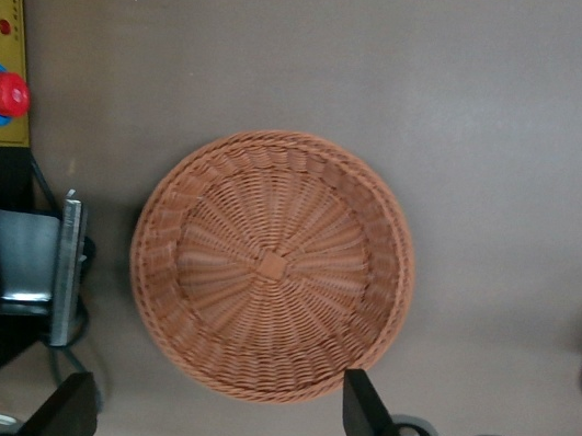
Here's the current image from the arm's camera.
Give a pixel on the round reddish-brown wicker basket, and its distance along the optical axis in cm.
<272, 264>, 47.3 cm
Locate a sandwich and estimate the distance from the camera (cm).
This photo doesn't show any sandwich.
